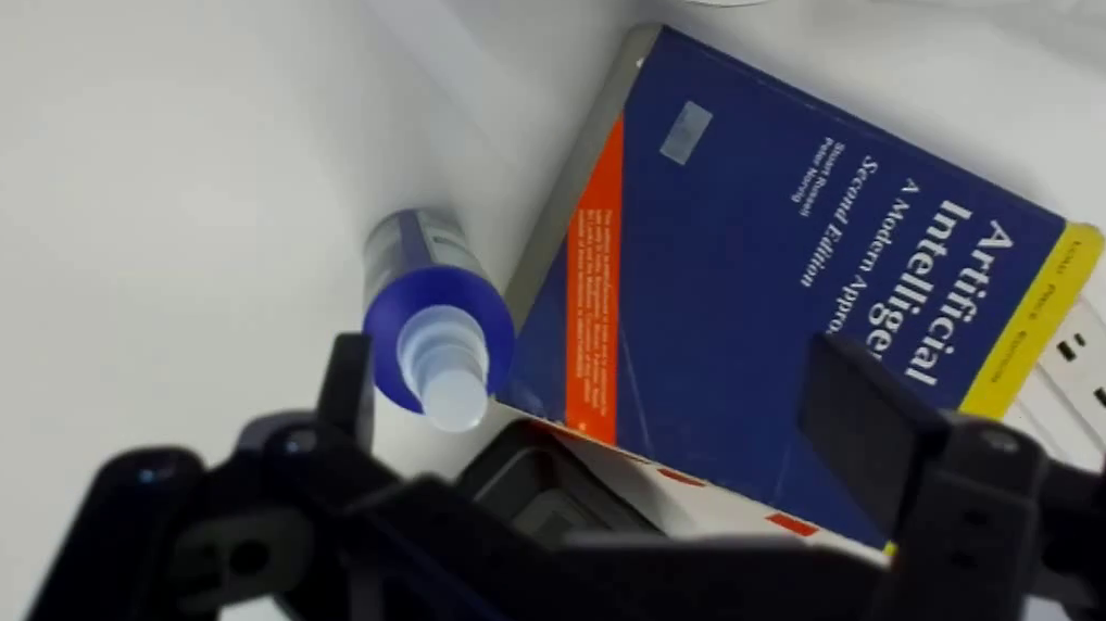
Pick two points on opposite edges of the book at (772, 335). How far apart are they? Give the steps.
Real size ≈ 18.3 cm
Edges: (704, 479), (872, 125)
Size in pixels = sqrt((872 - 704)^2 + (479 - 125)^2) = 392 px
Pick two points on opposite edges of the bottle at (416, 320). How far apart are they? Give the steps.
Real size ≈ 4.9 cm
Edges: (364, 320), (511, 320)
Size in pixels = 511 - 364 = 147 px
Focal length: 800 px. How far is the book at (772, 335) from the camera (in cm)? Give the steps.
Distance = focal length * real size / size in pixels = 800 * 18.3 / 392 = 37.3 cm
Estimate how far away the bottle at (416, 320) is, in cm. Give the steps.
Distance = focal length * real size / size in pixels = 800 * 4.9 / 147 = 26.7 cm
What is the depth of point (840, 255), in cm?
37.1
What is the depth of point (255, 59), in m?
0.38
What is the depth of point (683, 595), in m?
0.09
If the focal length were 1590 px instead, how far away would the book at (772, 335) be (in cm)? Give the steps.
Distance = focal length * real size / size in pixels = 1590 * 18.3 / 392 = 74.2 cm
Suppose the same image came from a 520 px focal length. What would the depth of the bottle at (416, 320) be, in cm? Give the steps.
Distance = focal length * real size / size in pixels = 520 * 4.9 / 147 = 17.3 cm
